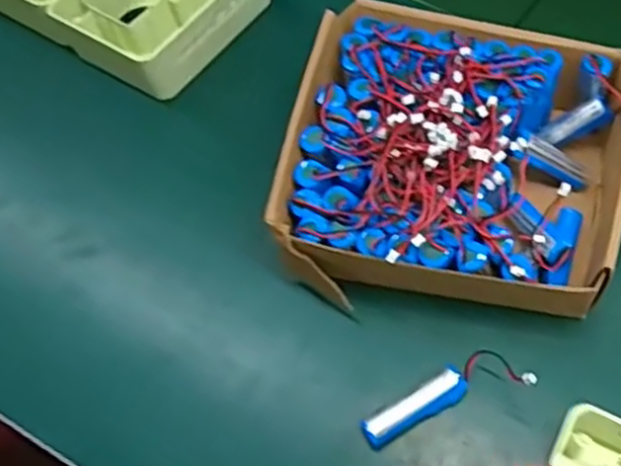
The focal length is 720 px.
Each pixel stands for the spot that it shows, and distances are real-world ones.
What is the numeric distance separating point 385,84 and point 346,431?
229mm

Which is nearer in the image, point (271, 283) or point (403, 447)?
point (403, 447)

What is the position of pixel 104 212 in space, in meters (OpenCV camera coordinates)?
(-0.141, -0.015, 0.567)

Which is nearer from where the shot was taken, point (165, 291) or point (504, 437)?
point (504, 437)

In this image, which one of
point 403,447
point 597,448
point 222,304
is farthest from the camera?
point 222,304

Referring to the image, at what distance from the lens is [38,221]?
57.6 centimetres

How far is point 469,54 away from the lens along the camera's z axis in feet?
1.578

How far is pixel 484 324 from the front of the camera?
49.0 cm

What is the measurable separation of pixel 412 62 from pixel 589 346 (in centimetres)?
23.1

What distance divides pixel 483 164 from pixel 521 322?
0.404ft

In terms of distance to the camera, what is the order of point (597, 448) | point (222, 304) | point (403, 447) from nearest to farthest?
1. point (597, 448)
2. point (403, 447)
3. point (222, 304)

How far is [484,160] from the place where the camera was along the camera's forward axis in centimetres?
43.3

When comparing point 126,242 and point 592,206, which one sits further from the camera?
point 126,242

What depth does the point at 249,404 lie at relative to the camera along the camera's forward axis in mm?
483

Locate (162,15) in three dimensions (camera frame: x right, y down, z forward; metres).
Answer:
(-0.112, -0.174, 0.614)

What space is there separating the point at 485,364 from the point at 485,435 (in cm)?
4.6

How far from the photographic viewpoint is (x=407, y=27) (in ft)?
1.692

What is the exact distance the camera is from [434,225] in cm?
42.9

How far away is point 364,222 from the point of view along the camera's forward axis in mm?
445

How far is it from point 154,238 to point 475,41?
26.6cm

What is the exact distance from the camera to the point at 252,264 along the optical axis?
52.8cm

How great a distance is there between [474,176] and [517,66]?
0.100m

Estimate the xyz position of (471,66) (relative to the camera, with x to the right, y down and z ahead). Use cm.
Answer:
(10.9, -11.3, 47.7)
